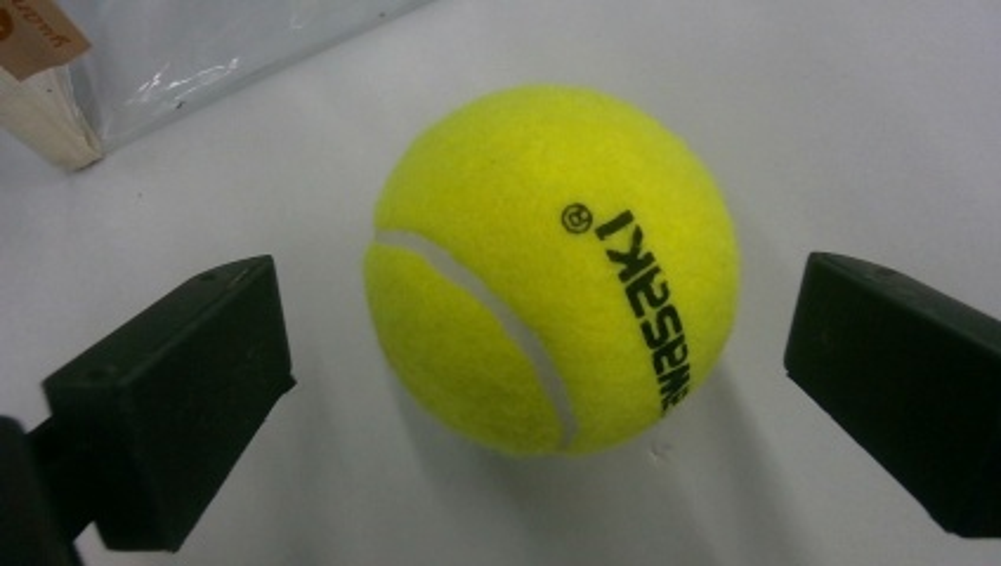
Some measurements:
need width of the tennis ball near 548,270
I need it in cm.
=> approximately 6 centimetres
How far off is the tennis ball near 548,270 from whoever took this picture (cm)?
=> approximately 7 centimetres
